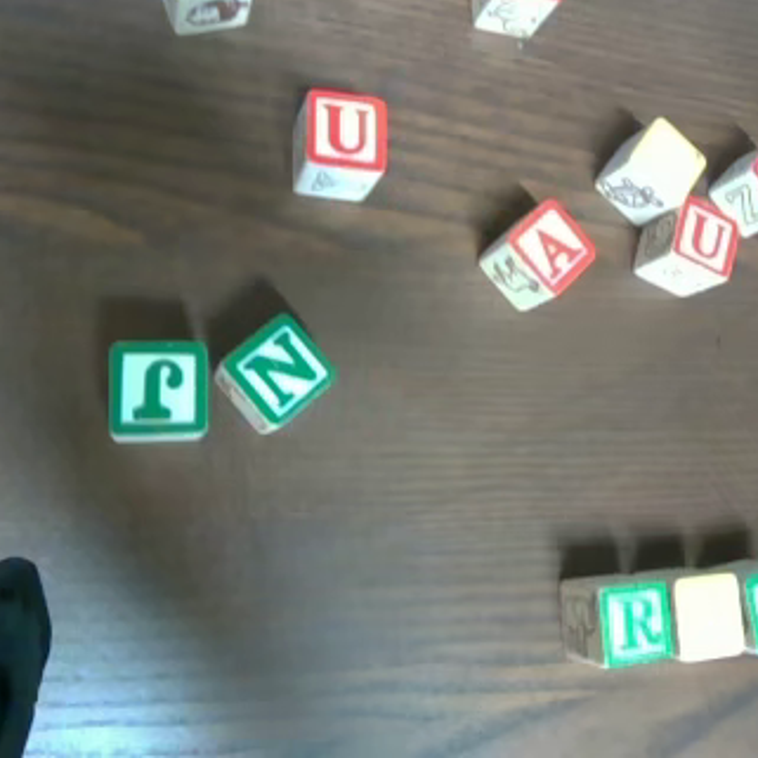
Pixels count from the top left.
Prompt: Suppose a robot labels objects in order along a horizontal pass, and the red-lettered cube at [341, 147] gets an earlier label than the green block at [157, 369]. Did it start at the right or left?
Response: Right.

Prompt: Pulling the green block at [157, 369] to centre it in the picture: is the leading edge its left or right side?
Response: Right.

